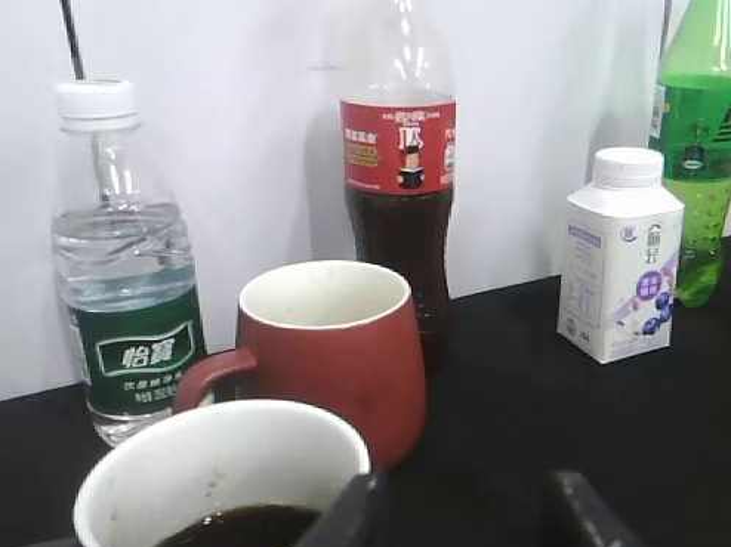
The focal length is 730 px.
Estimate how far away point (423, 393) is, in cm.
35.5
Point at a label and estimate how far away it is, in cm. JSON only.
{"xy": [397, 148], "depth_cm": 36.7}
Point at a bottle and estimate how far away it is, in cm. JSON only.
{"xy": [125, 265], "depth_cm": 32.0}
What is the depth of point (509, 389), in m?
0.417
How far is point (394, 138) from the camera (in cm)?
36.5
